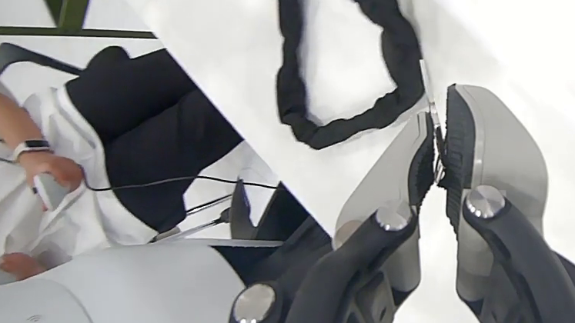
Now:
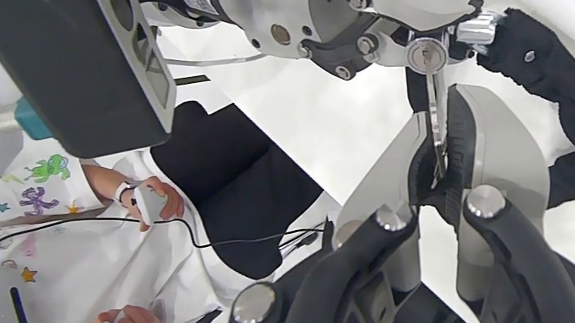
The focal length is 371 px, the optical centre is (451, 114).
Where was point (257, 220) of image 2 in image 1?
[161, 162]
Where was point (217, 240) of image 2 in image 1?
[118, 184]
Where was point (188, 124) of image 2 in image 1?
[108, 64]
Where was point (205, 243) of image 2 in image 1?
[105, 186]
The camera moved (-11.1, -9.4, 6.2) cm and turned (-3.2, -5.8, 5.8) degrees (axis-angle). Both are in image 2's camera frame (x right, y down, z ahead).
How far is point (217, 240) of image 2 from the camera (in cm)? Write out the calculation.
Match in image 1: (118, 184)
Lens distortion: too large to triangulate
Estimated depth ≈ 71.9 cm
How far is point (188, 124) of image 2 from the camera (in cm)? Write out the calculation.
Match in image 1: (108, 64)
Lens distortion: too large to triangulate
Estimated depth ≈ 78.4 cm
